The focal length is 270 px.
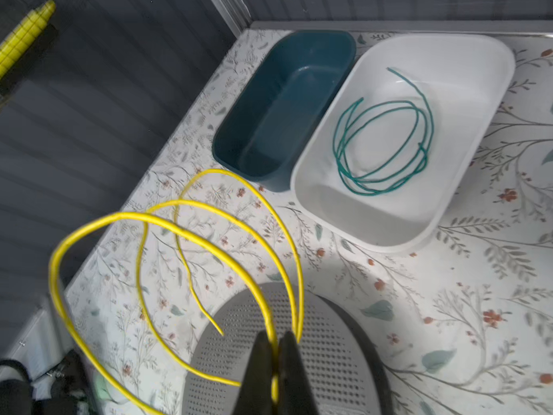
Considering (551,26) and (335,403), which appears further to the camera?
(551,26)

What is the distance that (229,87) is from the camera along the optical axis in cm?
58.1

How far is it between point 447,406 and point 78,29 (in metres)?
0.735

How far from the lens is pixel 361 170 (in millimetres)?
351

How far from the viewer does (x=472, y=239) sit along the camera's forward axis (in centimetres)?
27.1

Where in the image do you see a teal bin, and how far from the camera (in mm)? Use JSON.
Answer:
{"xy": [281, 104], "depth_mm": 473}

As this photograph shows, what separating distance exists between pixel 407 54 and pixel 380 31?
162mm

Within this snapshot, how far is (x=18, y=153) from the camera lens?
0.496 meters

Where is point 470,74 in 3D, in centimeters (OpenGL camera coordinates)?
(22.0, 14.2, -29.7)

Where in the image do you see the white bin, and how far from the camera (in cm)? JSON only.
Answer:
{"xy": [397, 245], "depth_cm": 24.1}

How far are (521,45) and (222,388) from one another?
1.617ft

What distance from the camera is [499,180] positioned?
27.6cm

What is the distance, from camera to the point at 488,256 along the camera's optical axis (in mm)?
260

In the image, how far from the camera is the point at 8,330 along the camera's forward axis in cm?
60.0

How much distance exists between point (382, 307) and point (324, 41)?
36.3 centimetres

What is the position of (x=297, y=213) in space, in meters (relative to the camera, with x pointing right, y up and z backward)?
(0.029, -0.007, -0.381)

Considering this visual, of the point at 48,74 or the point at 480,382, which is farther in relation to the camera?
the point at 48,74

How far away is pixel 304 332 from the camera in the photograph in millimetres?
253

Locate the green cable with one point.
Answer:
(431,125)

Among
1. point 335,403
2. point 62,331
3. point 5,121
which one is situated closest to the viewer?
point 335,403
